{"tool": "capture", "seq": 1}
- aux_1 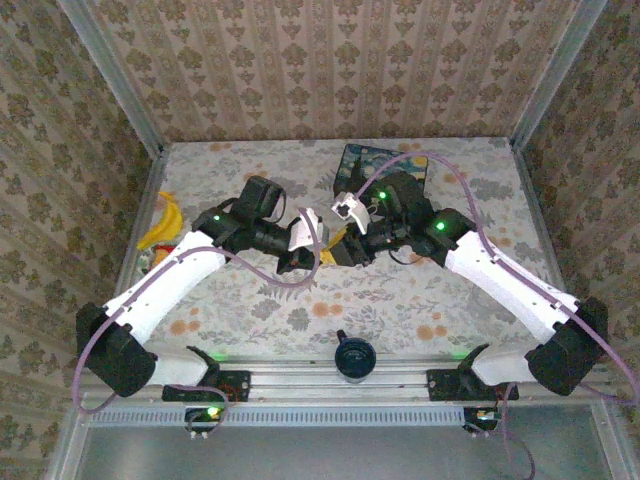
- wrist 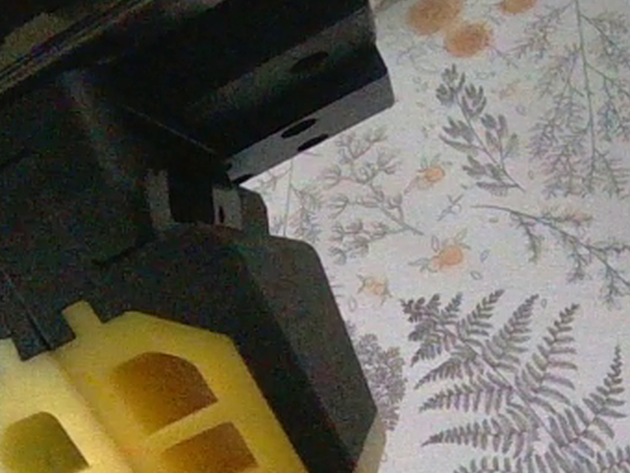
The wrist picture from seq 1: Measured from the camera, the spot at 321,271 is 12.2 cm away.
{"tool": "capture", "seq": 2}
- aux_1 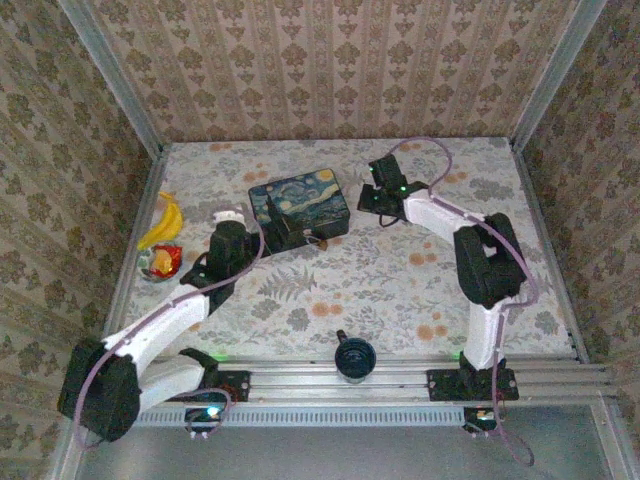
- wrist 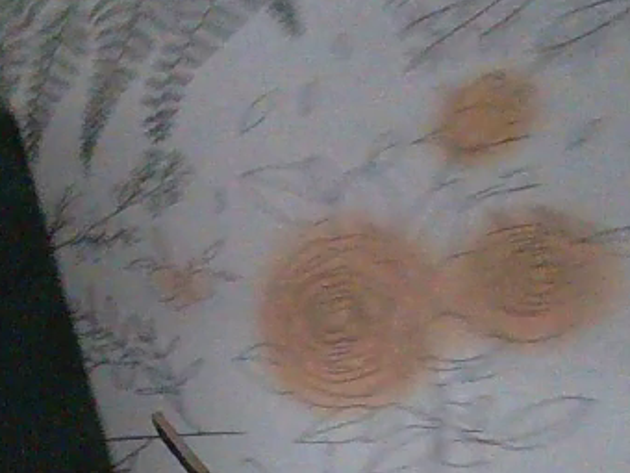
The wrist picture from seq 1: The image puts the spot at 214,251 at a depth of 8.0 cm.
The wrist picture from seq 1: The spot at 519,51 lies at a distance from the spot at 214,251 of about 42.8 cm.
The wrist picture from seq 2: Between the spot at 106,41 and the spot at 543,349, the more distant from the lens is the spot at 106,41.
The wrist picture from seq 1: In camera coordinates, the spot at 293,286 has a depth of 9.7 cm.
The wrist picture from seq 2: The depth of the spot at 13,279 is 16.7 cm.
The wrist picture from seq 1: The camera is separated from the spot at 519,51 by 46.9 cm.
